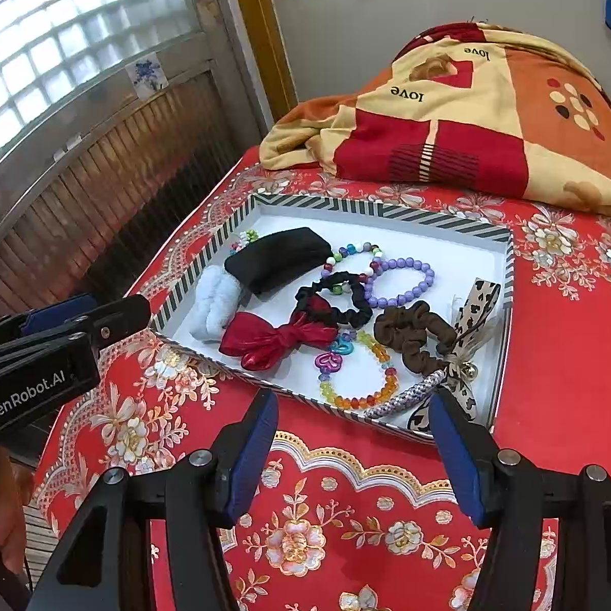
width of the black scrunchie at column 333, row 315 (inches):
2.2
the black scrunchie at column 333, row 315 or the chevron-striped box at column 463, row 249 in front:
black scrunchie
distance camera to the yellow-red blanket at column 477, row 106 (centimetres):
37.3
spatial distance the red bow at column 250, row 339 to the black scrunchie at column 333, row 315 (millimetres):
77
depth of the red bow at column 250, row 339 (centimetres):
27.2
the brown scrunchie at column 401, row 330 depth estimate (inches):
10.3
